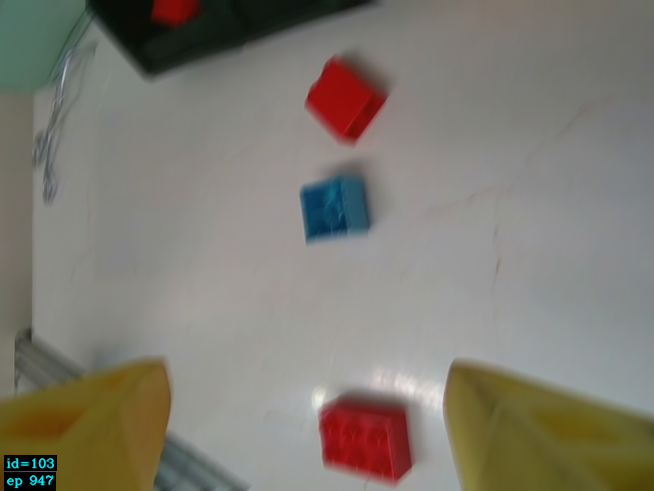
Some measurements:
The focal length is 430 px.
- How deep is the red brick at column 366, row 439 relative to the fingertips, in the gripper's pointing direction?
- 8.4 cm
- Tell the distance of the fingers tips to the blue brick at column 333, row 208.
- 16.3 cm
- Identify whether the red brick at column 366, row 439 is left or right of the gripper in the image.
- right
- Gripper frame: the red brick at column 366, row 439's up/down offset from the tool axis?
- 13.0 cm down
